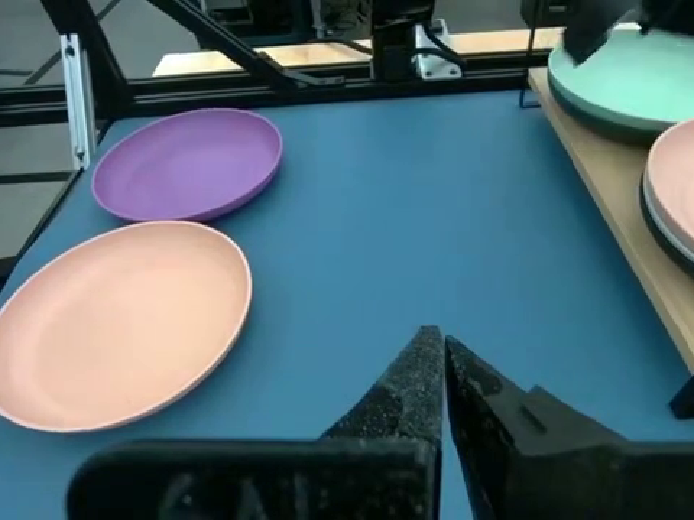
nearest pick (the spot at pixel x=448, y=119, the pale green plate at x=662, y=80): the pale green plate at x=662, y=80
